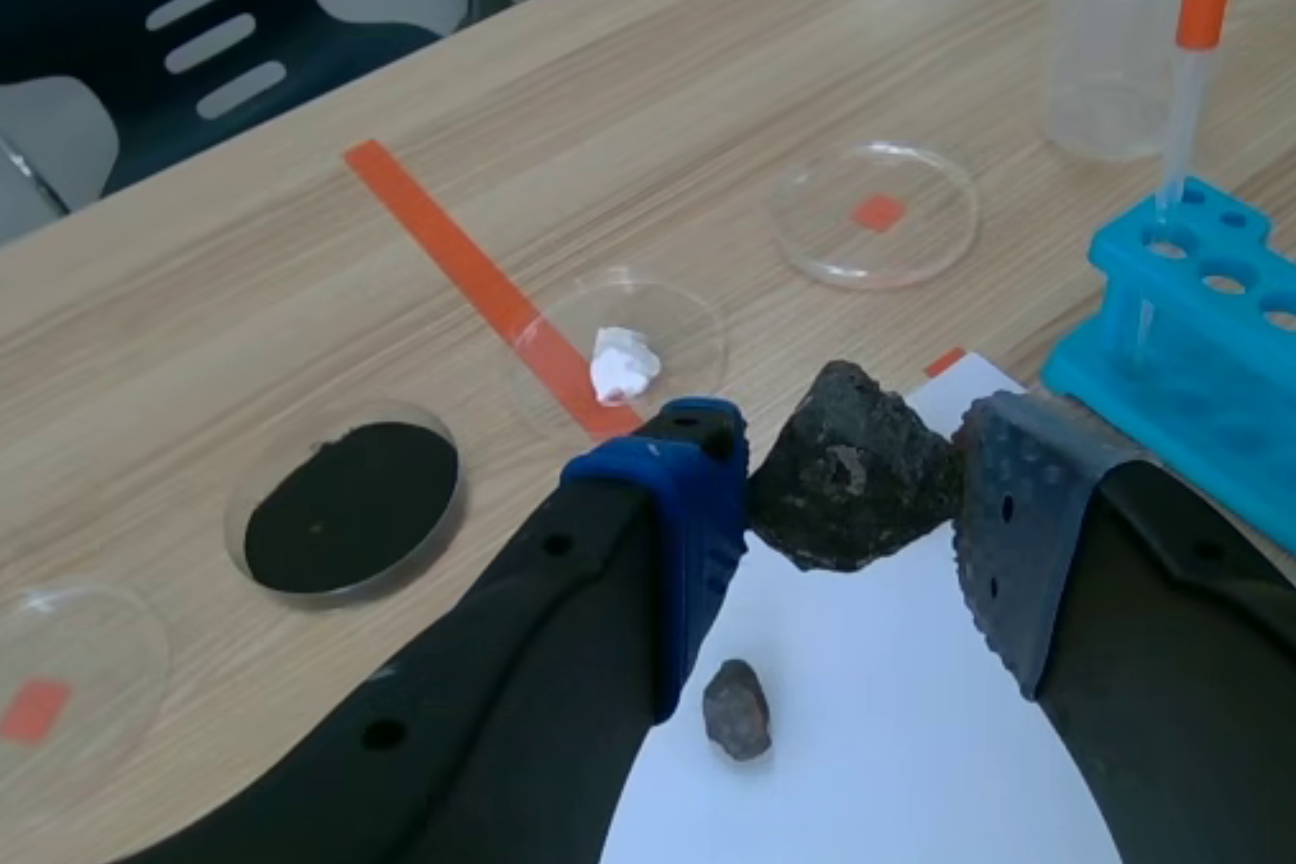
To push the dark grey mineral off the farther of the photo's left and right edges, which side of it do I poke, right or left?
right
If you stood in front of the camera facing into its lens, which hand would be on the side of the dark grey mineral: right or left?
left
